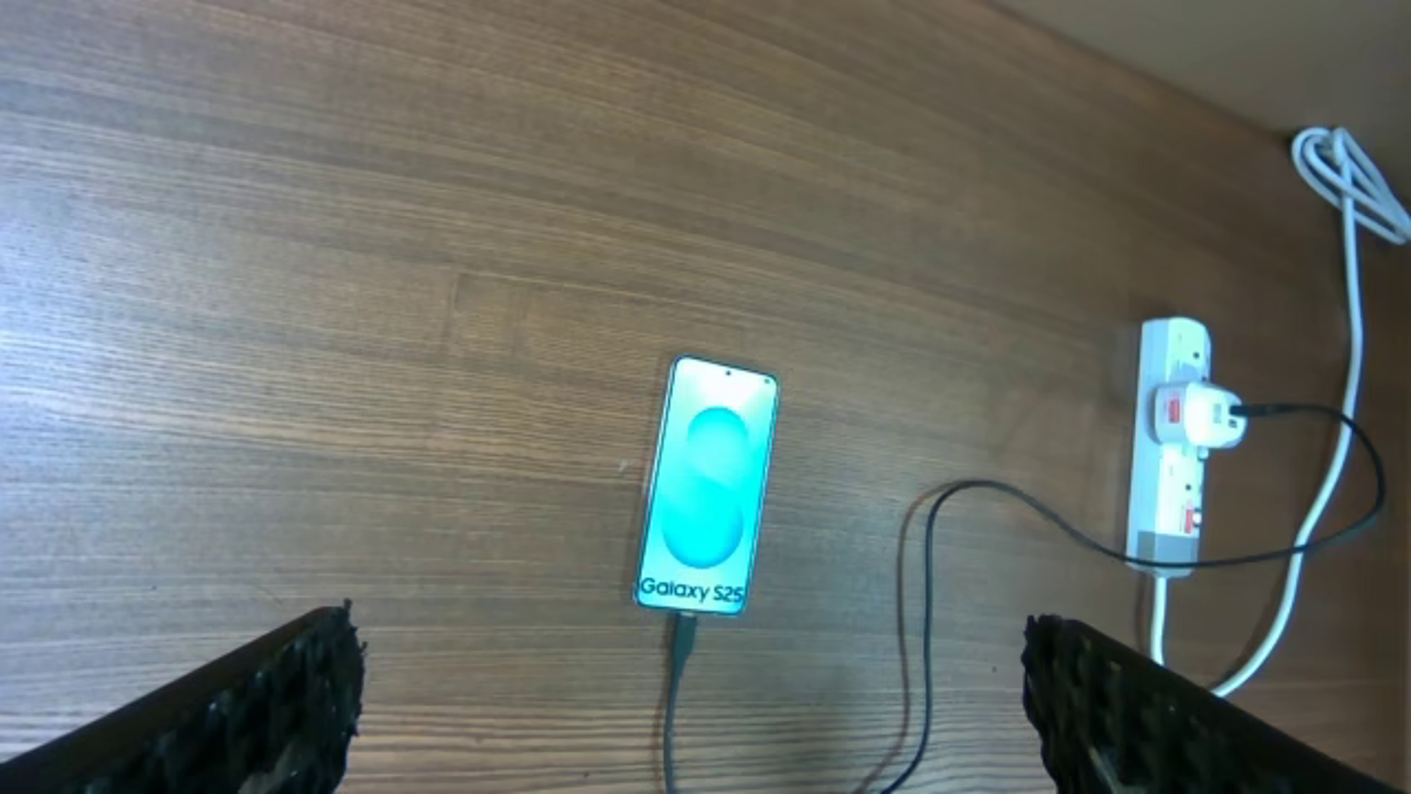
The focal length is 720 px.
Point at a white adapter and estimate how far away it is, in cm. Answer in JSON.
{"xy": [1187, 426], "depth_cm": 52.9}
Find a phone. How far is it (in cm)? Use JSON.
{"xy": [722, 398], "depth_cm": 42.5}
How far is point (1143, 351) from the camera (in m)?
0.583
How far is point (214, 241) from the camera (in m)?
0.336
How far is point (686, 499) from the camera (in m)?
0.414
